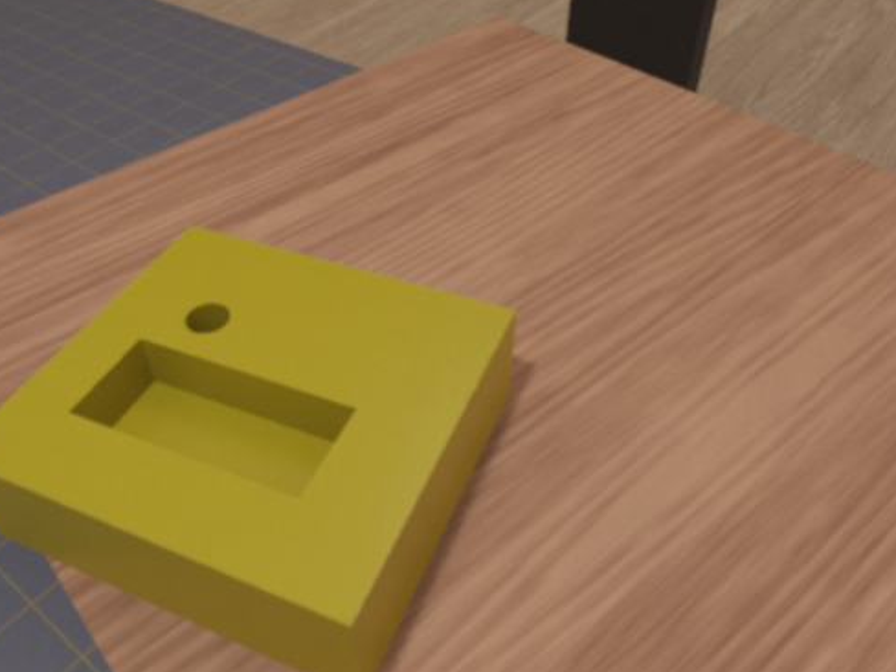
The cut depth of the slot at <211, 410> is 0.8 inches.
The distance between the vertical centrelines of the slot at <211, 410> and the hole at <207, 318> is 1.7 inches.
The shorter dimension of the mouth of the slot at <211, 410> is 1.4 inches.
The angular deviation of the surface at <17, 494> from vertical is 1°.
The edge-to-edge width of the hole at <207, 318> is 0.6 inches.
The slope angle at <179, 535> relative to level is 0°.
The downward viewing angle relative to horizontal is 43°.
